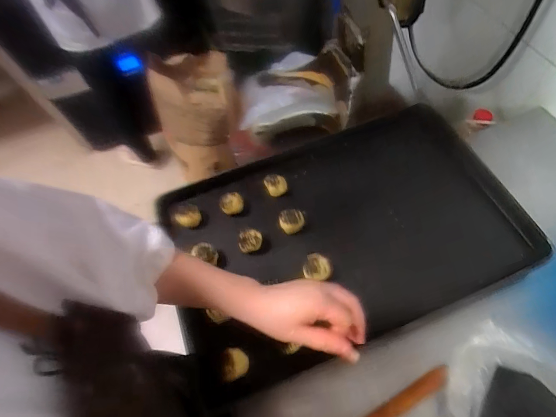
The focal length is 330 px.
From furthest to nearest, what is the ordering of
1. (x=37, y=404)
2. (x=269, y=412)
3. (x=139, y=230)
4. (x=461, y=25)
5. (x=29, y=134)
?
(x=29, y=134) → (x=461, y=25) → (x=269, y=412) → (x=139, y=230) → (x=37, y=404)

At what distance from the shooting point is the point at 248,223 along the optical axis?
0.621 m

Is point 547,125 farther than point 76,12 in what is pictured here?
No

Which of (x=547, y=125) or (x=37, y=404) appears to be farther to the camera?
(x=547, y=125)

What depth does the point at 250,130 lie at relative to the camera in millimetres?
1186

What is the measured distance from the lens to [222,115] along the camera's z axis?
46.57 inches

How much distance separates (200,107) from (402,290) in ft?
2.933

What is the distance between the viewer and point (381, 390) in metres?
0.478

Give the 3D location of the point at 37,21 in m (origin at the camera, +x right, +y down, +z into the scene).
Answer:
(-0.735, -0.572, 1.181)

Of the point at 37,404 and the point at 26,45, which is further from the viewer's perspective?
the point at 26,45

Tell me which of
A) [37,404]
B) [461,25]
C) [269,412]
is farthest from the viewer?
[461,25]

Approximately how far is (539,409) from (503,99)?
75.2 centimetres

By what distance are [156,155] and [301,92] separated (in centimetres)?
85.8

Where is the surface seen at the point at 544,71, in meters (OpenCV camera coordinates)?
(0.619, -0.316, 0.732)

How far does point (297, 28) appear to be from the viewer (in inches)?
34.72

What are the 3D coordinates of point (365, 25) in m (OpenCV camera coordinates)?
(0.196, -0.400, 0.750)

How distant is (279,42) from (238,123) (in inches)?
12.06

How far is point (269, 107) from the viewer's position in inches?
45.55

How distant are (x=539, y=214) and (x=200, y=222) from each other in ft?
2.428

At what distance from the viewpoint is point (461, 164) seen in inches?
23.70

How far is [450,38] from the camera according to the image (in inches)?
42.83

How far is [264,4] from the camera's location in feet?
2.303

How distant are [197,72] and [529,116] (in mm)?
1043
